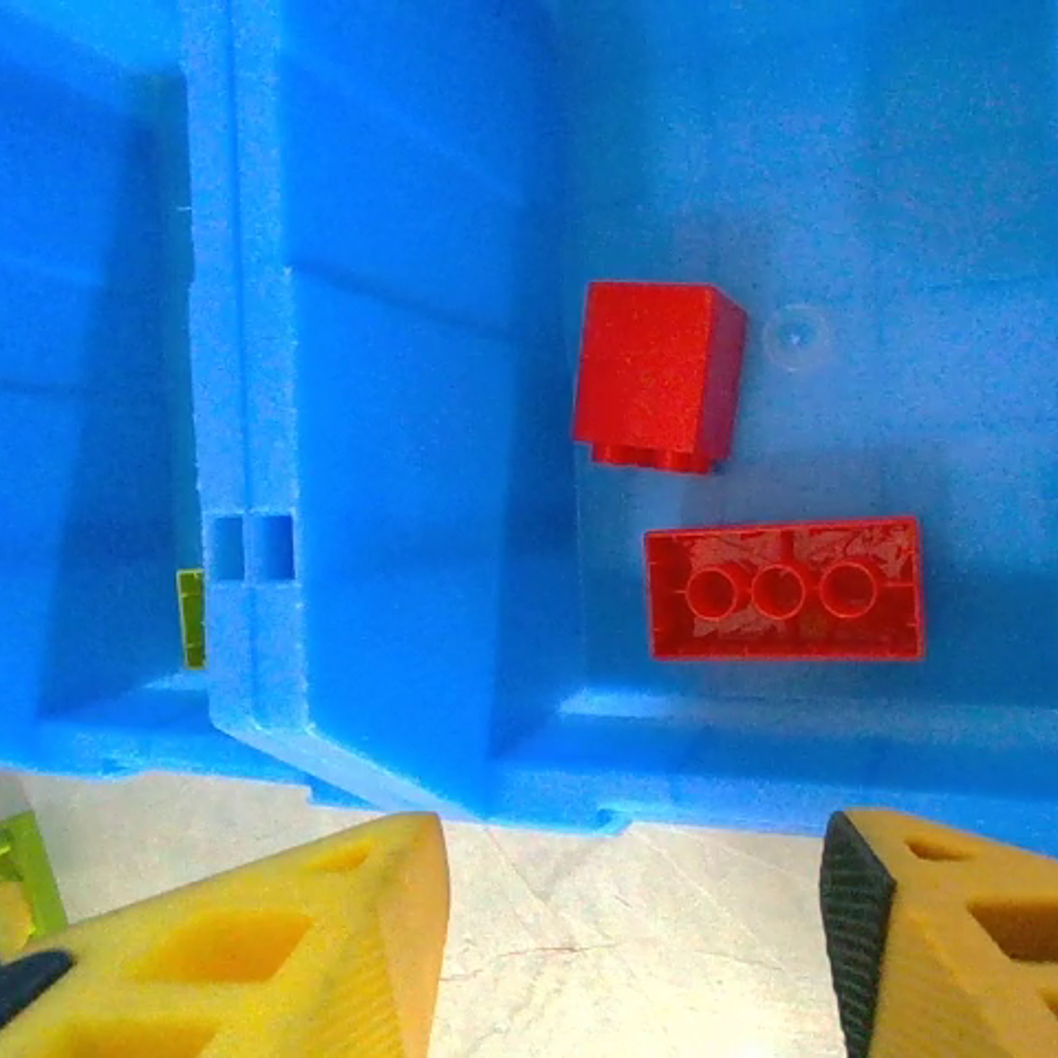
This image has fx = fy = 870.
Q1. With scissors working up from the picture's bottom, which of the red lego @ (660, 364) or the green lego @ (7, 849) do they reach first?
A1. The green lego.

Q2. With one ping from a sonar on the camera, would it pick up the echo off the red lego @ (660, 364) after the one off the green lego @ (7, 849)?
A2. No.

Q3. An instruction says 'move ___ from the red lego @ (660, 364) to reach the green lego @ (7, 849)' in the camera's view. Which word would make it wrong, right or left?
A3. Right.

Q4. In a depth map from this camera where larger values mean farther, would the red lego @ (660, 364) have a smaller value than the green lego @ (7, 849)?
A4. Yes.

